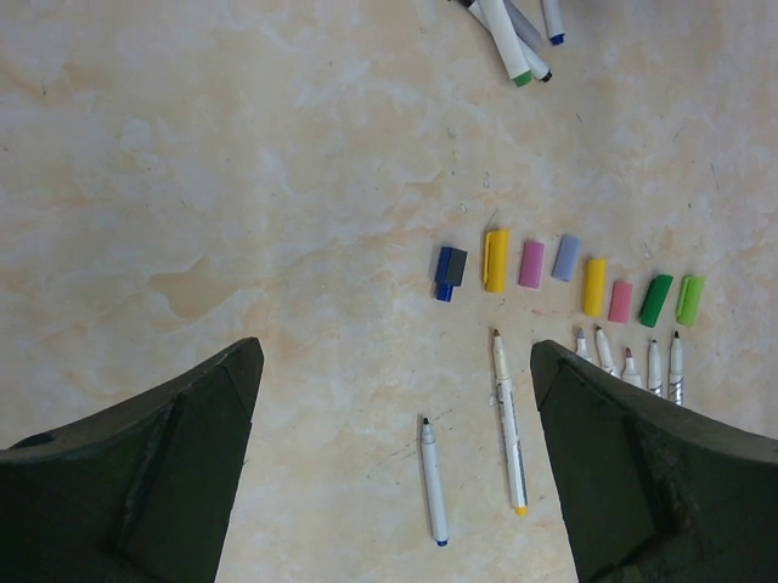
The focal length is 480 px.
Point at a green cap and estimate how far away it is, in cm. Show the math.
Position in the image: (658, 290)
Opposite edges: (645, 324), (663, 275)
Apparent size = √((663 - 645)² + (324 - 275)²) = 52 px
Actual size ≈ 4.0 cm
Depth = focal length × actual size / apparent size = 480 × 4.0 / 52 = 36.9 cm
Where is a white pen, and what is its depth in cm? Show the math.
Position in the image: (517, 485)
Opposite edges: (497, 330), (521, 515)
Apparent size = √((521 - 497)² + (515 - 330)²) = 187 px
Actual size ≈ 13.2 cm
Depth = focal length × actual size / apparent size = 480 × 13.2 / 187 = 33.9 cm
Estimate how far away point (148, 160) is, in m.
0.23
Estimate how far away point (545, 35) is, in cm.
31.8
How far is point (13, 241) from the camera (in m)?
0.21
